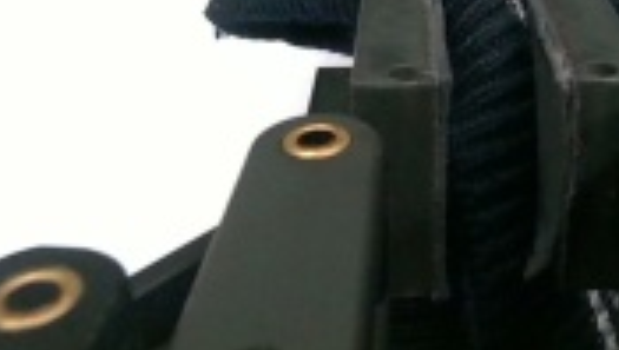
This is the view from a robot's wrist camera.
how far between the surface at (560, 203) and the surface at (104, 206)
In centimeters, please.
17.9 centimeters.
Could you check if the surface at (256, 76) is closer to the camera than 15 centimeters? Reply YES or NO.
NO.
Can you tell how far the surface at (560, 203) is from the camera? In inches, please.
3.5 inches.
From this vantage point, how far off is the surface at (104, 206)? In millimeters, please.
244 millimeters.
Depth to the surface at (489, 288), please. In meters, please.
0.101 meters.
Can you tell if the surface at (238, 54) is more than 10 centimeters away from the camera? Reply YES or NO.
YES.
